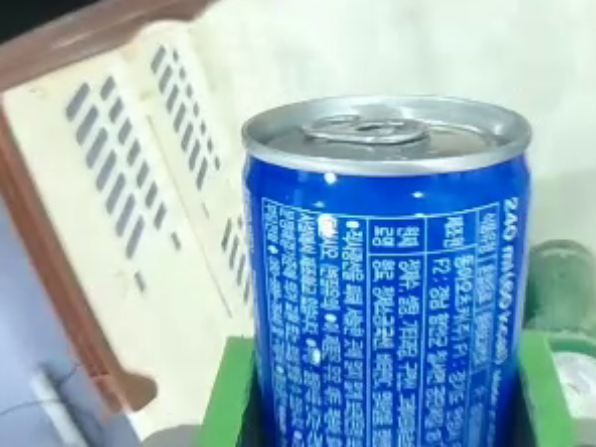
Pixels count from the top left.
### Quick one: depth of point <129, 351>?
30.0 centimetres.

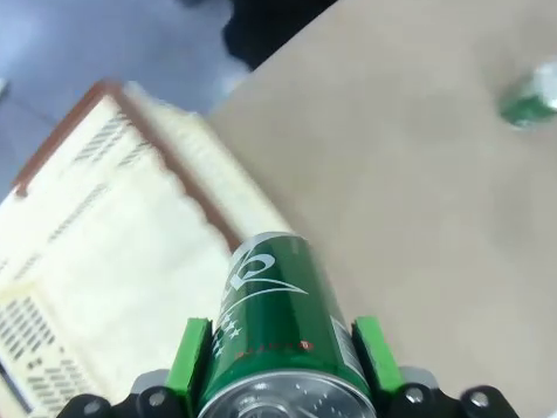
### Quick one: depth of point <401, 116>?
47.1 centimetres.

